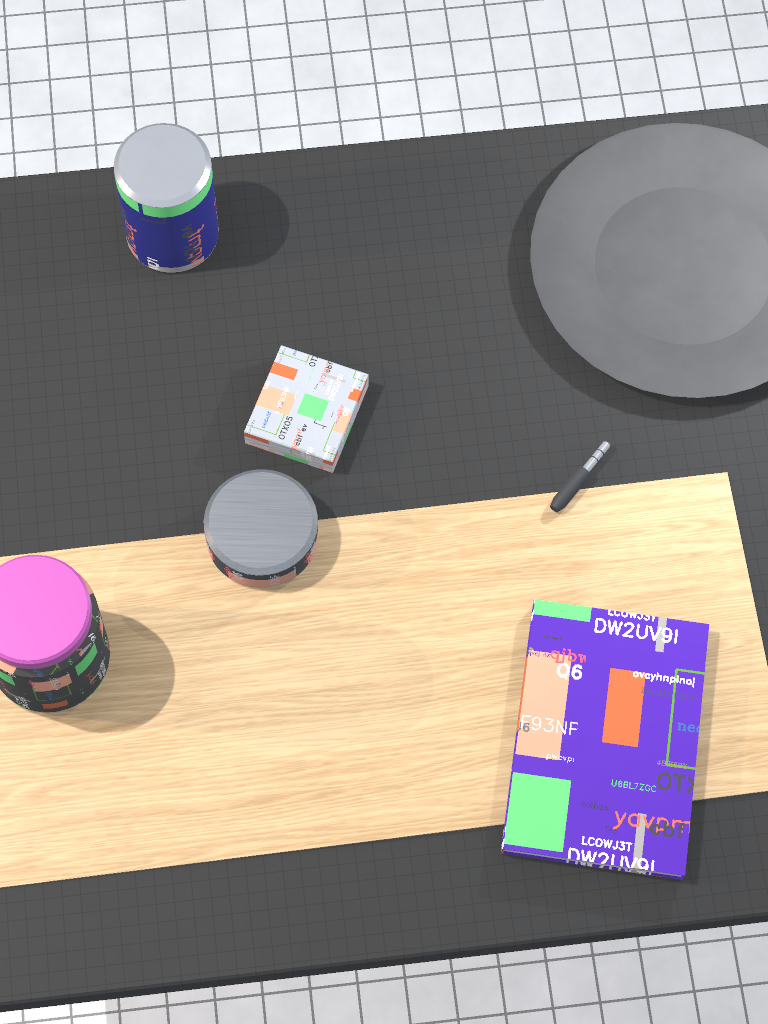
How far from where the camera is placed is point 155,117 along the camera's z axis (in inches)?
100.12

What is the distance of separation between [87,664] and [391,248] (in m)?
0.437

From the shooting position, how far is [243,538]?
1.664m

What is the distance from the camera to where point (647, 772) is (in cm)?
162.1

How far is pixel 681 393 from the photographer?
173.6 centimetres

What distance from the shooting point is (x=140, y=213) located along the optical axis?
1.708 m

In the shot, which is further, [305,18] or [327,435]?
[305,18]

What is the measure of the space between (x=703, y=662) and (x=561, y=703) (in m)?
0.110

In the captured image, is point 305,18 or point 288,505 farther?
point 305,18

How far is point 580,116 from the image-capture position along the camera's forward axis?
2.551 metres

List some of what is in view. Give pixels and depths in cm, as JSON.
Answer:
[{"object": "box", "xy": [306, 409], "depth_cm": 172.1}]

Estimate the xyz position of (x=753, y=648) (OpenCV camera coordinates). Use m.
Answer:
(0.275, 0.102, 1.673)

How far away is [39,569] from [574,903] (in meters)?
0.447

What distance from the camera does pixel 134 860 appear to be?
1.606 m

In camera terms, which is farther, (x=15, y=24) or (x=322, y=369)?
(x=15, y=24)

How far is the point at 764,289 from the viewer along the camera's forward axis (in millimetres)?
1786

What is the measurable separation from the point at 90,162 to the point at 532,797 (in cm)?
117.0

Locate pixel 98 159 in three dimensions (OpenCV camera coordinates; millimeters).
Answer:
(-320, -395, 2521)
